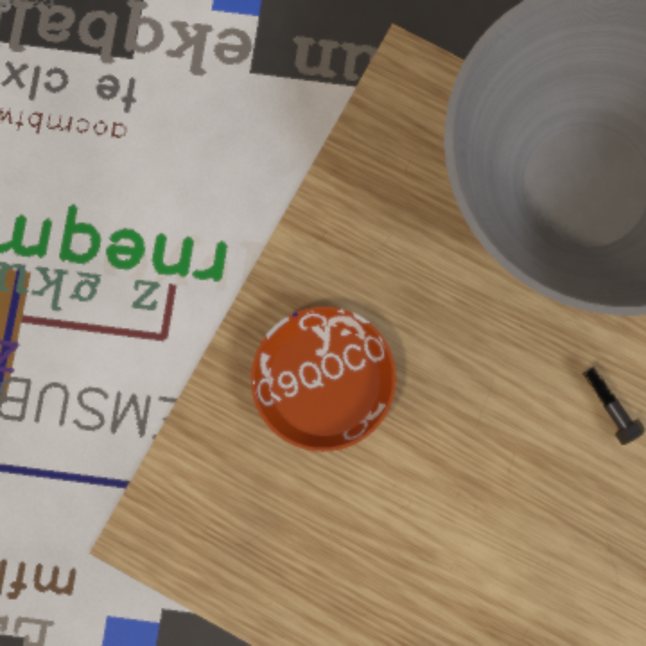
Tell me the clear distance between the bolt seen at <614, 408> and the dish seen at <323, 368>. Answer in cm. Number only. 6.9
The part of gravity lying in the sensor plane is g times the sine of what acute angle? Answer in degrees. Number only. 9
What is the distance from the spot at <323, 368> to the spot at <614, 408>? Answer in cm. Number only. 10.7
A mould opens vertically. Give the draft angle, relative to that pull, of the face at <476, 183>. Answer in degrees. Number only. 31
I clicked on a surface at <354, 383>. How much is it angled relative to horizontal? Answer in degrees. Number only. 0
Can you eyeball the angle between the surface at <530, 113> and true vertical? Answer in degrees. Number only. 39
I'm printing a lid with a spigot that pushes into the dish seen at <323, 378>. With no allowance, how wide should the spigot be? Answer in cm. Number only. 5.0
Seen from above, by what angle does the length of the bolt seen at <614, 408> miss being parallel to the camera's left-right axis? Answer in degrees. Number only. 58
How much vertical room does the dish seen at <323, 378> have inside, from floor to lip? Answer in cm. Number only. 0.7
